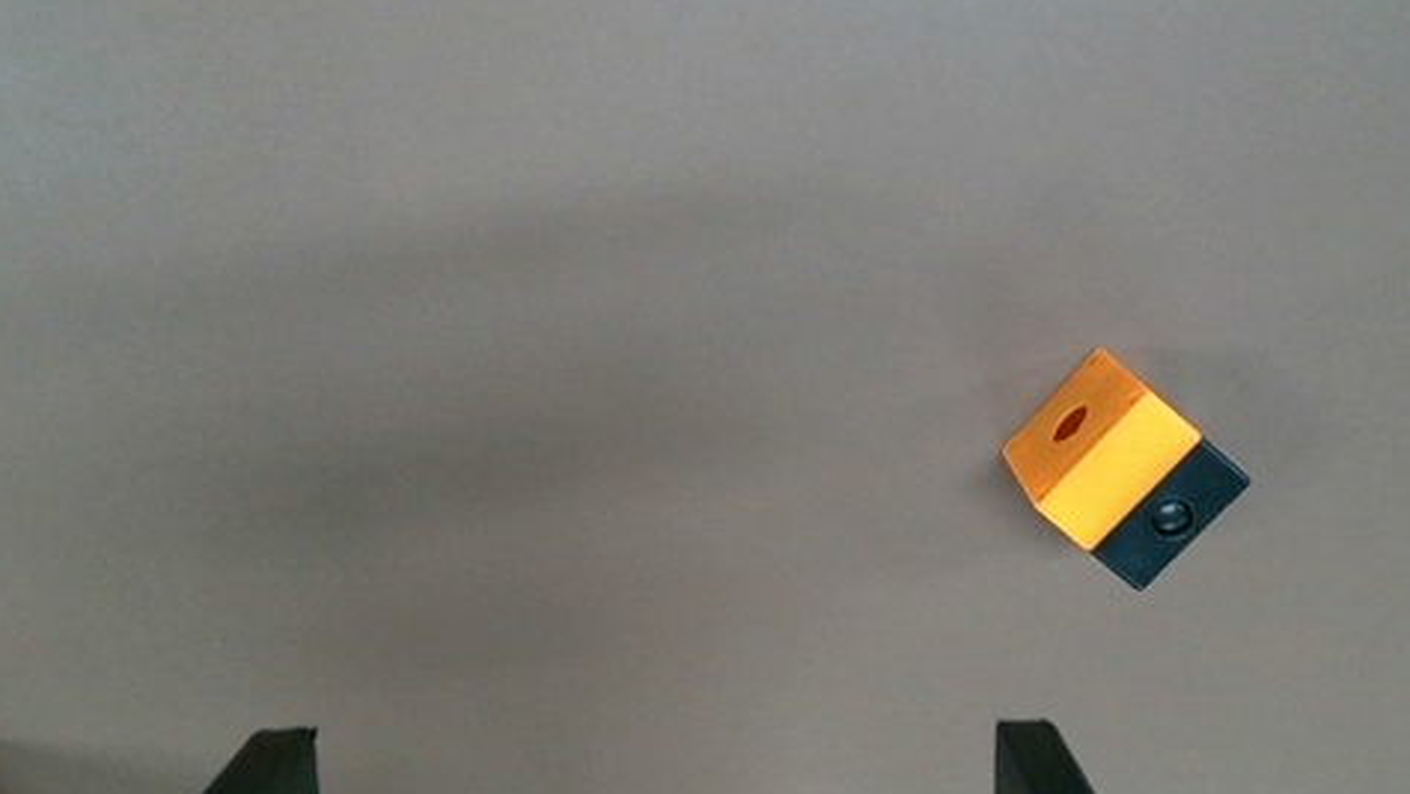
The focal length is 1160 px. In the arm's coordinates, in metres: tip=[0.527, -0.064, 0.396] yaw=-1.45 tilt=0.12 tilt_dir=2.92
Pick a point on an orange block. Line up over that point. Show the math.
Orange block: pixel (1122, 471)
Where the gripper would land: (734, 259)
Offset right in the picture ≈ 0.170 m
Offset up in the picture ≈ -0.083 m
Picture right, in the arm's axes = (cos(yaw), sin(yaw)) = (cos(-1.45), sin(-1.45)) = (0.121, -0.993)
Picture up, in the arm's axes = (-sin(yaw), cos(yaw)) = (0.993, 0.121)
Move = offset right * picture right + offset up * picture up = 0.170 * (0.121, -0.993) + (-0.083) * (0.993, 0.121) = (-0.062, -0.179) m
Goal = tip + move = (0.527, -0.064) + (-0.062, -0.179) = (0.465, -0.243) m
Distance to move = sqrt((-0.062)^2 + (-0.179)^2) = 0.189 m
Lined up to begin with (within 0.02 m)? 0.189 >= 0.02, so no
